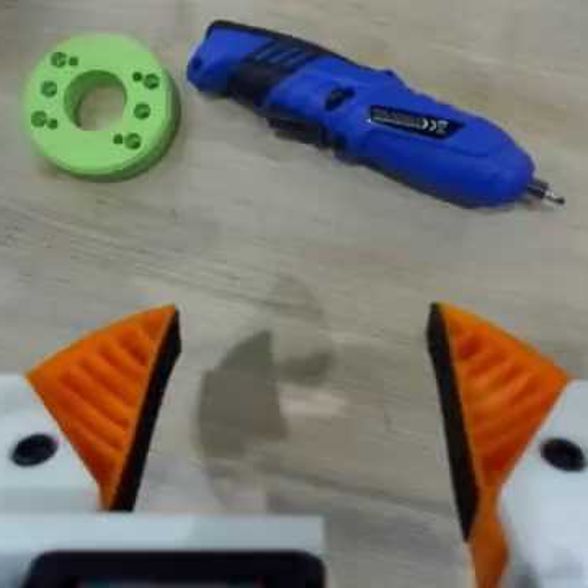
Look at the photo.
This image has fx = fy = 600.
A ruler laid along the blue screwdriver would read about 22.3 cm.
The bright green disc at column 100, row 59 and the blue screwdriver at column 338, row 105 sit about 14.6 cm from each other.
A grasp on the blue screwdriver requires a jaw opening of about 5.0 cm.
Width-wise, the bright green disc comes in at 9.0 cm.
